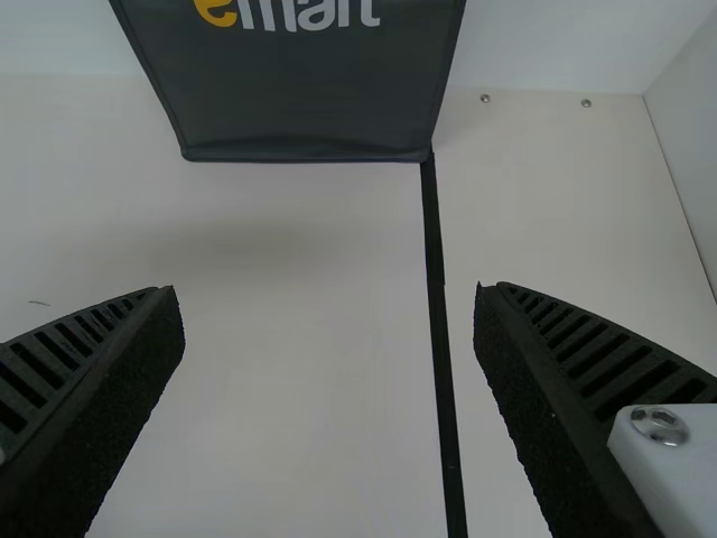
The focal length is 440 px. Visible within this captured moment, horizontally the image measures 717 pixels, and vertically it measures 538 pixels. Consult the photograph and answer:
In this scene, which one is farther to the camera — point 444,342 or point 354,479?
point 444,342

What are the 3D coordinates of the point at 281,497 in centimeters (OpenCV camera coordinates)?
(-6.7, 19.8, 37.9)

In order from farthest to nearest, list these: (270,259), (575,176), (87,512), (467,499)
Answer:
(575,176) > (270,259) > (467,499) > (87,512)

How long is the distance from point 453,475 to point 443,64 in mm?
380

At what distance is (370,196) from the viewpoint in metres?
0.514

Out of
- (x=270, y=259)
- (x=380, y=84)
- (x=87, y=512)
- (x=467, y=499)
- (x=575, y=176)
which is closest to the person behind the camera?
(x=87, y=512)

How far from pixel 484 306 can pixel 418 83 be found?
1.243ft

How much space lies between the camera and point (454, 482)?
39.0 centimetres

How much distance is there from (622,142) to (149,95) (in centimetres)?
61.7

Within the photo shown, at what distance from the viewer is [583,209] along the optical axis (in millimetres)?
521

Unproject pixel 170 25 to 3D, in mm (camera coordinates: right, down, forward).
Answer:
(-157, -202, 362)

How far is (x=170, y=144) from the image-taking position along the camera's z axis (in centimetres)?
53.4

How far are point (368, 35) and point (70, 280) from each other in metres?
0.384

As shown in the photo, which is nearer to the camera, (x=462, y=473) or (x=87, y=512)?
(x=87, y=512)

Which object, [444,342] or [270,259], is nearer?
[444,342]

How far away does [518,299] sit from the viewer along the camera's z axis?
10.4cm

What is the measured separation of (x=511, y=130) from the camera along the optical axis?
56.6cm

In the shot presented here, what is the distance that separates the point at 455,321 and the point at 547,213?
181mm

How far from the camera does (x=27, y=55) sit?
549 millimetres

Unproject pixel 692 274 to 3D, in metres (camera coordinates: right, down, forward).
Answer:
(0.377, 0.006, 0.491)

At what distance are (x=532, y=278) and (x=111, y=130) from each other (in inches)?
20.92

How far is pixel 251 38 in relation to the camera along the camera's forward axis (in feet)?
1.231

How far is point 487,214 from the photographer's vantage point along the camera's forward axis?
0.511m
